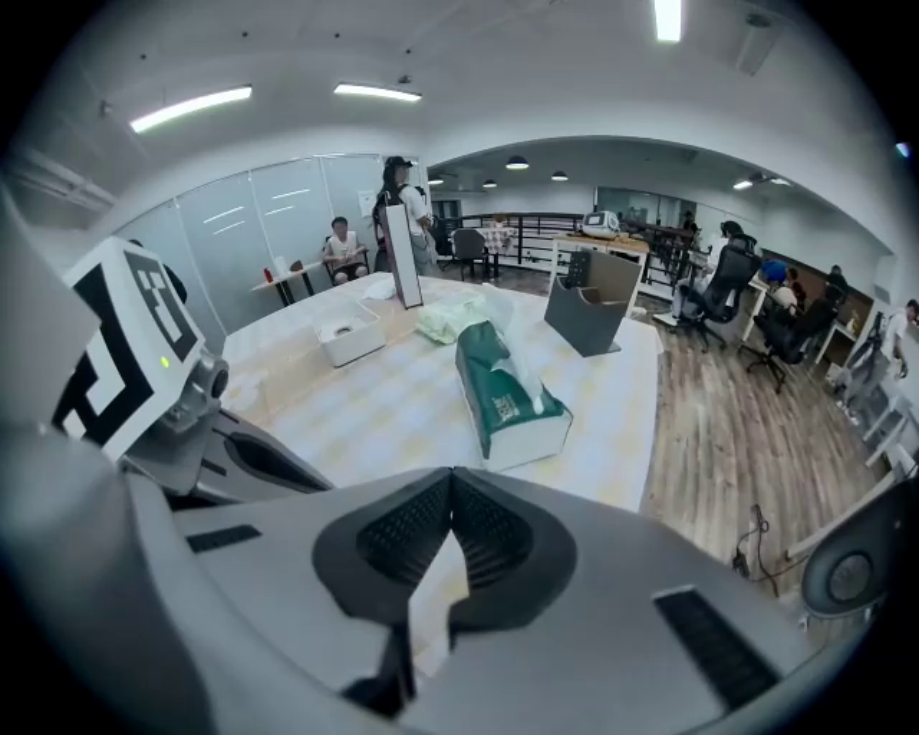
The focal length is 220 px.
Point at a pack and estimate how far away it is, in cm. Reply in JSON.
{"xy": [503, 396], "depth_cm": 18.4}
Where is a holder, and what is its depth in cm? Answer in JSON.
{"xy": [353, 338], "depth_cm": 38.6}
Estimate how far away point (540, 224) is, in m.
3.368
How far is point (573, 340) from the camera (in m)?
0.374
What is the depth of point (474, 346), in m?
0.243
